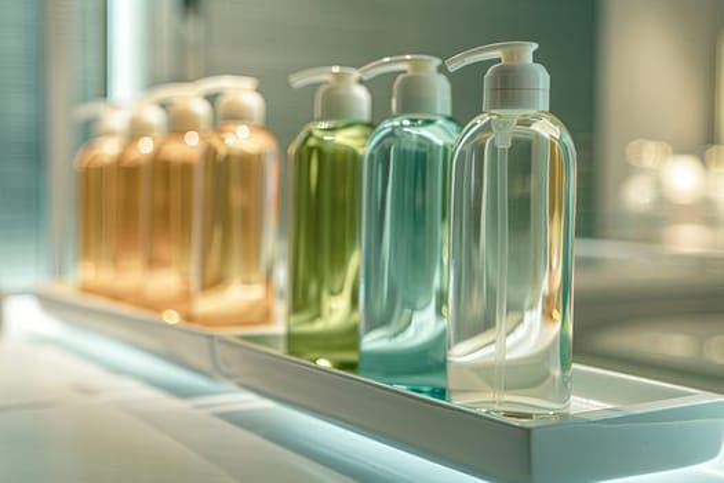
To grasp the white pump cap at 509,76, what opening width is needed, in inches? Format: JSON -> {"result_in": 2.0}
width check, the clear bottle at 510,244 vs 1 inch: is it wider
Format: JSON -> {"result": true}
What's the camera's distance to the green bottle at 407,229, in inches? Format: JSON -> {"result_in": 35.7}
